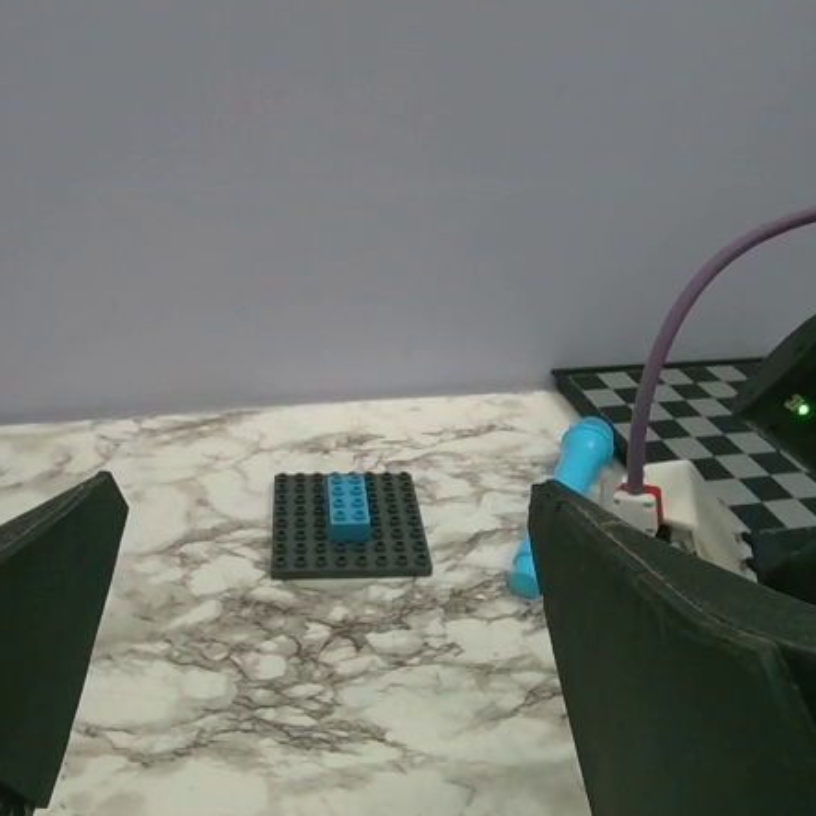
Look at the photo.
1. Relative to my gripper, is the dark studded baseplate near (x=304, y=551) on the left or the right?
left
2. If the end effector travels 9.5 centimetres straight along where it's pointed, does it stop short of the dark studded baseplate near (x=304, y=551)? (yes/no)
yes
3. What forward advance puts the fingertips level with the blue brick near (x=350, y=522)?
roughly 220 millimetres
